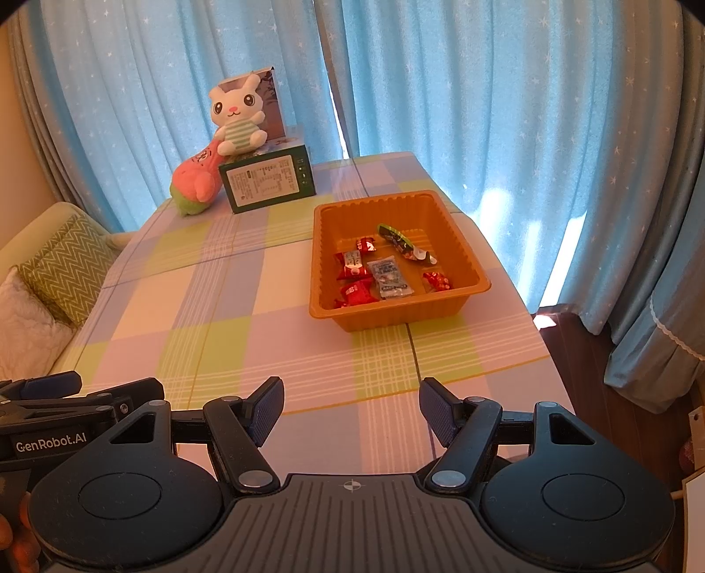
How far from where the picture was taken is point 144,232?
2.565 feet

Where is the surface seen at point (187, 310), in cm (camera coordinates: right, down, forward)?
(-27.9, 0.9, 51.7)

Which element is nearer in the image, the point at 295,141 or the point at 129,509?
the point at 129,509

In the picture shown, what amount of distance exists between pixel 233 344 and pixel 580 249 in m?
1.24

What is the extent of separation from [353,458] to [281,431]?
8.8 cm

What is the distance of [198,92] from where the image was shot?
33.92 inches

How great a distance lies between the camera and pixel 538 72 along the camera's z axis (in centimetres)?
65.1

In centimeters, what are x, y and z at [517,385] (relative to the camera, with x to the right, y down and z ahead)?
(19.1, 9.2, 33.9)

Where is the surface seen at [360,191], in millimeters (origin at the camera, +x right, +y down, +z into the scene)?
(22, -258, 723)

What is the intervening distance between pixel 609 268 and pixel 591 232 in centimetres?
17.7

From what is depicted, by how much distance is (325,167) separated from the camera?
0.87m

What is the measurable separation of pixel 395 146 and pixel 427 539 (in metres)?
1.05

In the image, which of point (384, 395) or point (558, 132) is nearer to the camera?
point (384, 395)

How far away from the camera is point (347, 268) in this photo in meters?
0.49

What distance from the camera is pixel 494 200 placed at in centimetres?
99.6

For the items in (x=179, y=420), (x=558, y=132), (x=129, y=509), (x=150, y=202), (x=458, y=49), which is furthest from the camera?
(x=150, y=202)

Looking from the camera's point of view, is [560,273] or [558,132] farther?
[560,273]

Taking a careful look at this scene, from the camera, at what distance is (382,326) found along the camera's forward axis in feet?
1.43

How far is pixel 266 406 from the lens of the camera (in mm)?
103

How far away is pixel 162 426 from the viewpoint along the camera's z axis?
7.1 cm

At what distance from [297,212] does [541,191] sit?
0.77 m

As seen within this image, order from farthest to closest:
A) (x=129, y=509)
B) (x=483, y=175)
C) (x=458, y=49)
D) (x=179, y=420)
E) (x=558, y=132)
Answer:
(x=483, y=175)
(x=558, y=132)
(x=458, y=49)
(x=179, y=420)
(x=129, y=509)

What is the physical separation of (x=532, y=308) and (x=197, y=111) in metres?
1.48
